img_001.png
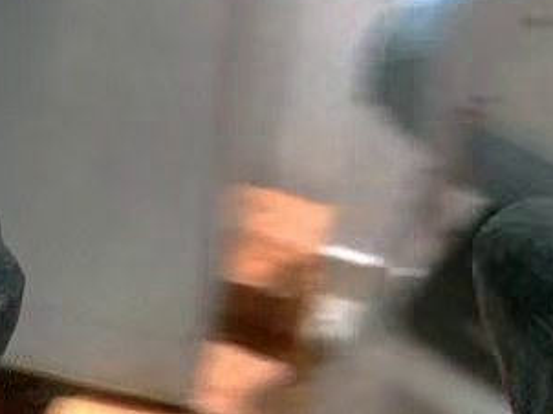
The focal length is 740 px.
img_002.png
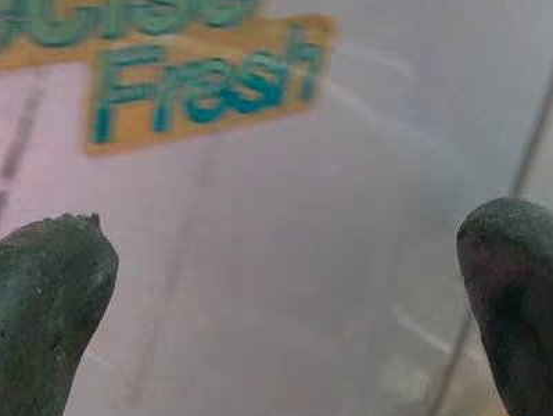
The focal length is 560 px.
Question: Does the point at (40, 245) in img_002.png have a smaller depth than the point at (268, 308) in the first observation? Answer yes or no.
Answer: yes

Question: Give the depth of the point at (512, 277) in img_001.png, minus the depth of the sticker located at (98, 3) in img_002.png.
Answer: -7 cm

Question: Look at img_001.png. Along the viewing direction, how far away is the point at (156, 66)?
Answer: 48 cm

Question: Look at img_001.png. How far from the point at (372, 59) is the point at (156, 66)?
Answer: 20 cm

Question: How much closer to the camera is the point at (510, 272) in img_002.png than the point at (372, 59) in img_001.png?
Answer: 51 cm

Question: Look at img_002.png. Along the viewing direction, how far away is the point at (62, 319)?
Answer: 8 cm

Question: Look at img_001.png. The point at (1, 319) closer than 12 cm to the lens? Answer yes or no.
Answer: yes

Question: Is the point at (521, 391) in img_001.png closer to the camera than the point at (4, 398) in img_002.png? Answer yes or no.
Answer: no

